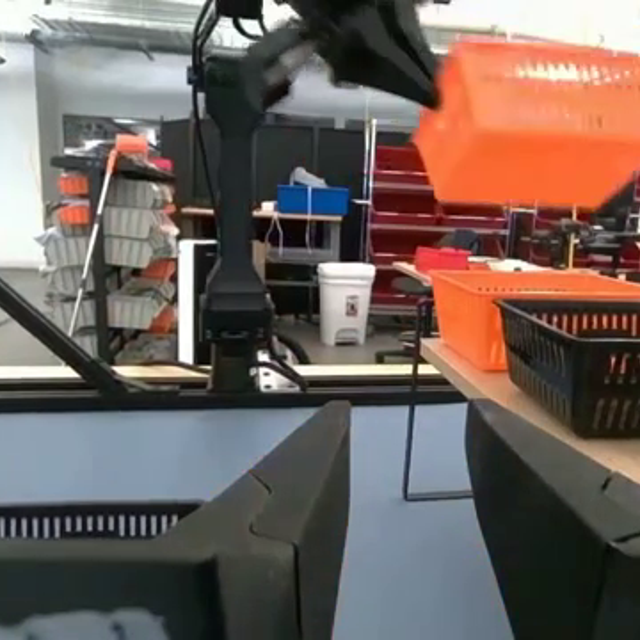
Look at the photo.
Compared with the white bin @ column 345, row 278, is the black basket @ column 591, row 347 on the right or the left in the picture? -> Right
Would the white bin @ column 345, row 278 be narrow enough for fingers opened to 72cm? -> Yes
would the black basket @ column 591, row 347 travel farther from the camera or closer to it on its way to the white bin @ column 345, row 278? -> Farther
